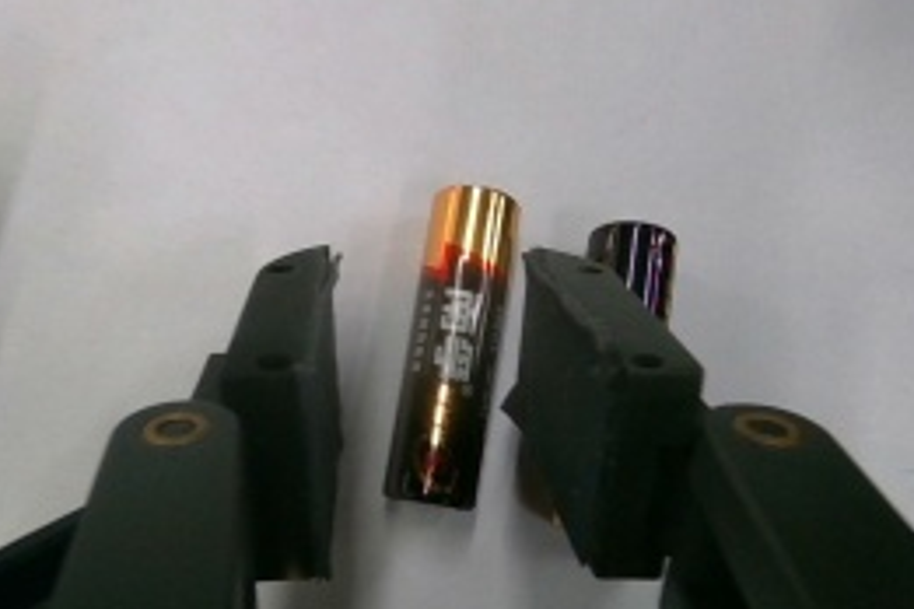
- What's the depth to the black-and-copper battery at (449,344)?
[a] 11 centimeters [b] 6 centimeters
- a
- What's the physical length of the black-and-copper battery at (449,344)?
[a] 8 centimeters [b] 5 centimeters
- b
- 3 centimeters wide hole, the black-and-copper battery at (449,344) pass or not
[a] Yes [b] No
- a
